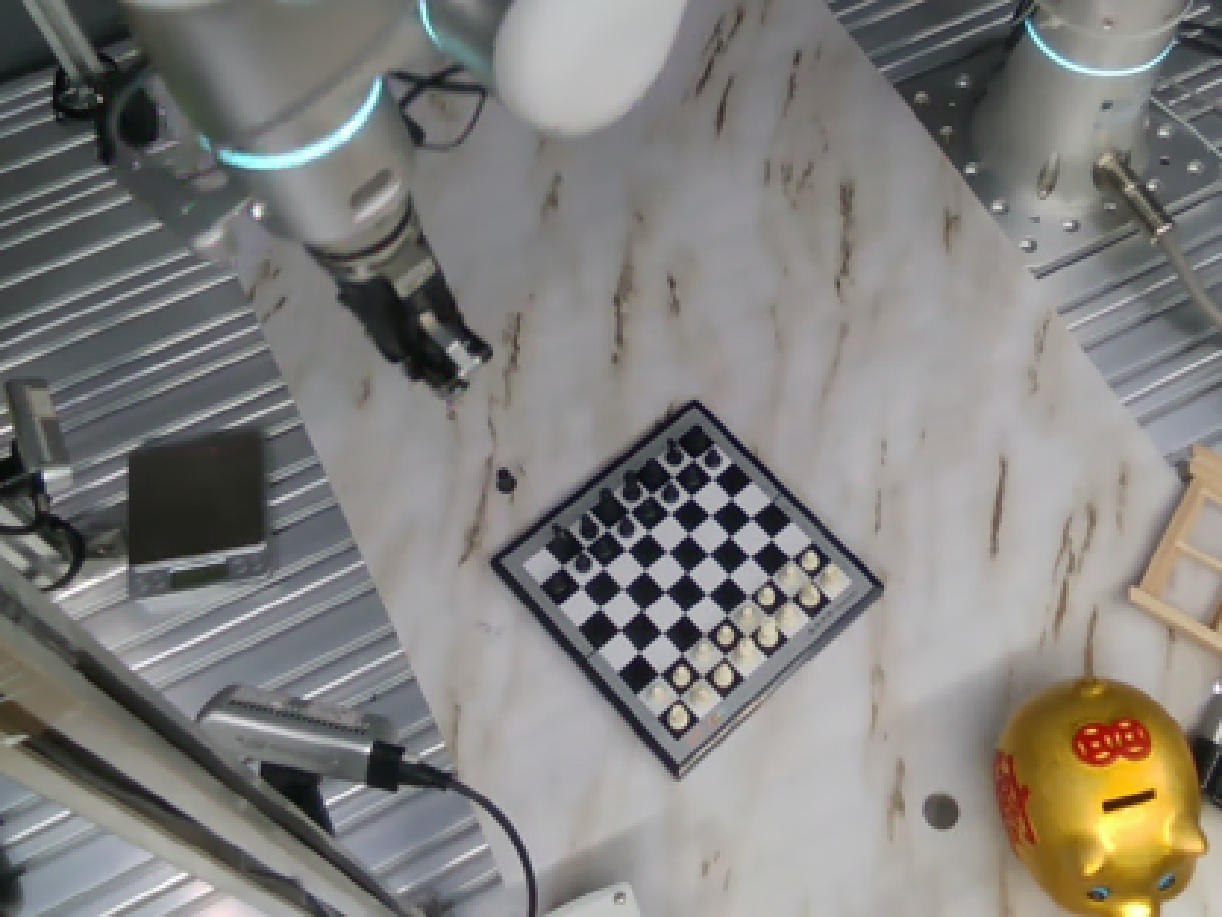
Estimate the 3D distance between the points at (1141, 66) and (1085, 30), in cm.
6.5
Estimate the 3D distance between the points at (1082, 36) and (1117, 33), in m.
0.027
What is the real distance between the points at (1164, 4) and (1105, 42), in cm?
5.2
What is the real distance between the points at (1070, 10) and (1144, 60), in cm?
8.2
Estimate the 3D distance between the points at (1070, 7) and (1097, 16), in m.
0.022
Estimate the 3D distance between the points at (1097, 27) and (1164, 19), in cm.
5.1
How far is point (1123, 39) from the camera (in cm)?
104.3
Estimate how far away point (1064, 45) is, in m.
1.068
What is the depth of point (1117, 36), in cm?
104.0
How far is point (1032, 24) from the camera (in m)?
1.090
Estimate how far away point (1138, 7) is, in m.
1.013
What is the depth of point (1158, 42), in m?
1.061
